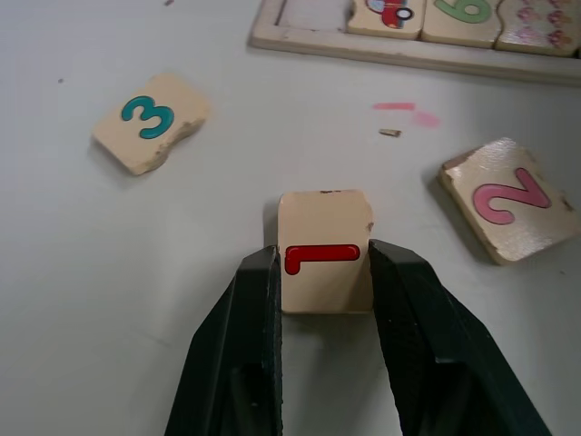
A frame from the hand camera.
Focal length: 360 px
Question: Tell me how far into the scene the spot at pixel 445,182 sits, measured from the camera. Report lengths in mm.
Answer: 114 mm

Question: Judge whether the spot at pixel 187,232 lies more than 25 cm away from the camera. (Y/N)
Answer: N

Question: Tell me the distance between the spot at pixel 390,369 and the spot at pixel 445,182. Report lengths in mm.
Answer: 62 mm

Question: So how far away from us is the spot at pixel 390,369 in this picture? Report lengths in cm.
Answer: 8.1 cm

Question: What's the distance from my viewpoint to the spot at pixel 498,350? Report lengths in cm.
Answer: 6.1 cm

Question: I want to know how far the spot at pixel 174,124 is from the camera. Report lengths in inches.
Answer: 5.0 in

